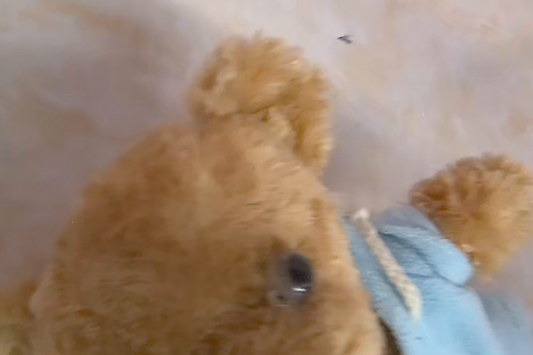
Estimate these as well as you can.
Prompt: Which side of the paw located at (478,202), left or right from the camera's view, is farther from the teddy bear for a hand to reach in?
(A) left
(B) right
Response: B

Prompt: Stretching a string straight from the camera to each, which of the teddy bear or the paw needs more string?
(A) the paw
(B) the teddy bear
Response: A

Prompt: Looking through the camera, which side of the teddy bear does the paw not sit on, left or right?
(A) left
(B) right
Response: A

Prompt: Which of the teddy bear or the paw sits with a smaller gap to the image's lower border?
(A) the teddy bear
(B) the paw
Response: A

